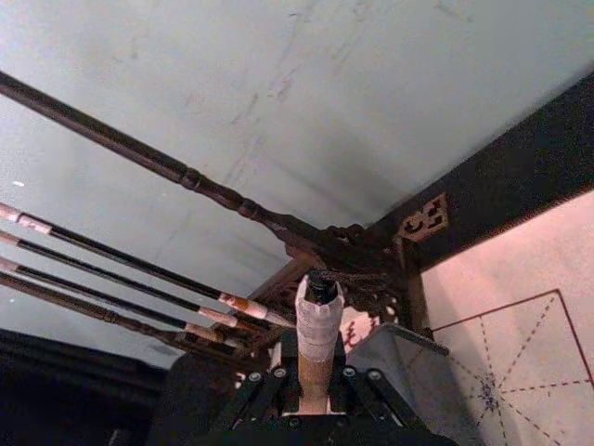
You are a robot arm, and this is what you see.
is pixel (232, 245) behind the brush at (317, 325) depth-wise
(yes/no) yes
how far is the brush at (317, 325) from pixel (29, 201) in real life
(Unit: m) 0.486 m
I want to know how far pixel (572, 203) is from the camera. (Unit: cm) 22.1 cm
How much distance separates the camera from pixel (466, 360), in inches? 9.5 in
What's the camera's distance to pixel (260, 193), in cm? 40.1 cm
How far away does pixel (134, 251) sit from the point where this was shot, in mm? 531 mm
